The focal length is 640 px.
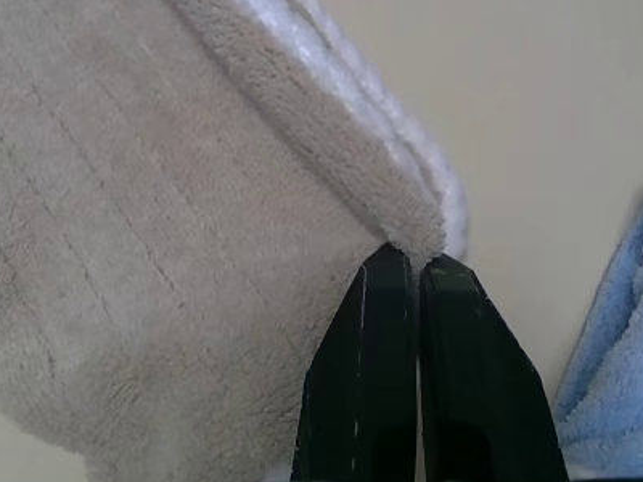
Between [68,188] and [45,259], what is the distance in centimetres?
1.7

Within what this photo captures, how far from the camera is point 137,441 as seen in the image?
0.136m

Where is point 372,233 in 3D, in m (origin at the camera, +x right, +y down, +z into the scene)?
(0.013, -0.002, 0.155)

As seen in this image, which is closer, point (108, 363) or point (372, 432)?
point (372, 432)

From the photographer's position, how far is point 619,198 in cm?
20.8

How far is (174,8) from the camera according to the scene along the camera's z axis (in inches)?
6.47

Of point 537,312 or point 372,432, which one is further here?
point 537,312

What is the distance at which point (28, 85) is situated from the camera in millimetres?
152

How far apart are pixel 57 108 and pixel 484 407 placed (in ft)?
0.398

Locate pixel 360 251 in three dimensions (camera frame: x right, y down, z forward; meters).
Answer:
(0.010, 0.003, 0.153)

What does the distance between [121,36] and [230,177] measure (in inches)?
1.85

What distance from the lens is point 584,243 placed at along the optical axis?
199 millimetres

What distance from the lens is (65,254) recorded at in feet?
0.465

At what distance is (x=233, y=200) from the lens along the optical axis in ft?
0.503

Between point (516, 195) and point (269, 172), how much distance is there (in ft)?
0.279

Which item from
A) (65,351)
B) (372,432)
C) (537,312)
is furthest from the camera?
(537,312)

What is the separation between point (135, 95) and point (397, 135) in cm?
6.6

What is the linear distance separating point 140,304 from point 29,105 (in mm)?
55

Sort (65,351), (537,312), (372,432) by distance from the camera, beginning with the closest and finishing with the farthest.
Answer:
1. (372,432)
2. (65,351)
3. (537,312)

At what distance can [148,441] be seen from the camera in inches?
5.34

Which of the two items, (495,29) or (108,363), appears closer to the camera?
(108,363)

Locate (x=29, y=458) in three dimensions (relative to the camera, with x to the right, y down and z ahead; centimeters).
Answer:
(-6.4, 4.8, 14.1)

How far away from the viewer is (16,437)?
0.461 feet
